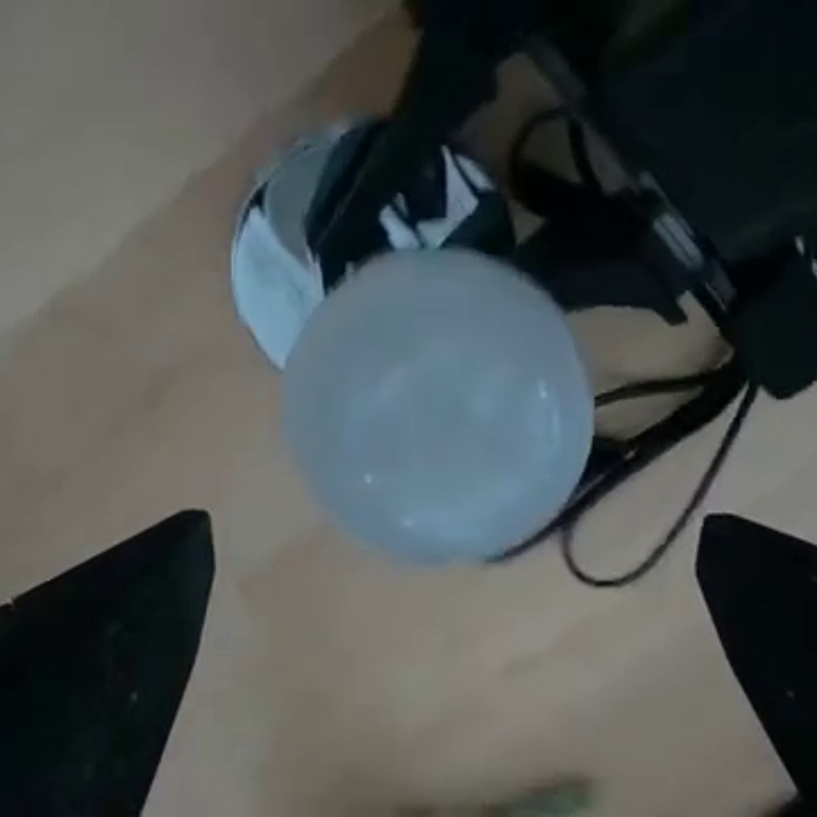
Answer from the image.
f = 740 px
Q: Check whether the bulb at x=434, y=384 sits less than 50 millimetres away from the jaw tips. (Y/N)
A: Y
